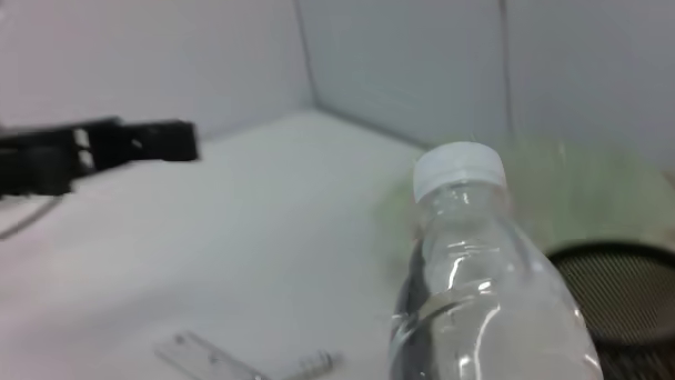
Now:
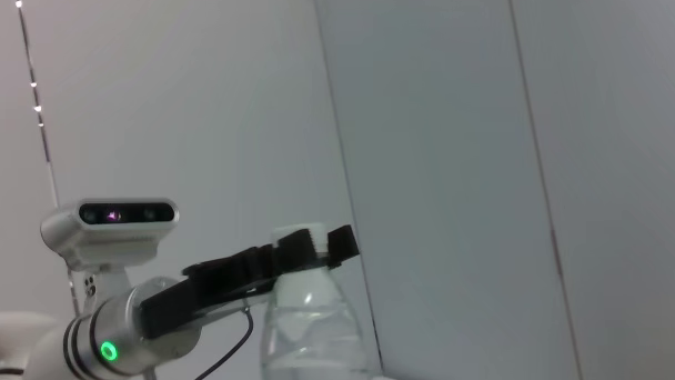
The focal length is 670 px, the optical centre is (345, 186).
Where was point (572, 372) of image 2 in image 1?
[501, 123]
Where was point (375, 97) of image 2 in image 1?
out of view
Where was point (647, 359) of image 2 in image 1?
[580, 116]
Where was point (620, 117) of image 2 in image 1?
out of view
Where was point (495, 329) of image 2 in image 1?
[429, 74]
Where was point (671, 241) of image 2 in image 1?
out of view
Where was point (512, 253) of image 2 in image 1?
out of view
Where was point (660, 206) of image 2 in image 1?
out of view
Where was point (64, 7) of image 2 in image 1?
out of view
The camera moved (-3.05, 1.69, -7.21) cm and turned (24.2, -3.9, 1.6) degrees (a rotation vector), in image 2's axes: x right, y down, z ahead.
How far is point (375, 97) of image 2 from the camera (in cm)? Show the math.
In image 1: out of view, so can't triangulate
Estimated depth ~ 90.1 cm
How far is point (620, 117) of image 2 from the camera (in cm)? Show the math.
In image 1: out of view, so can't triangulate
Estimated depth ~ 57.5 cm
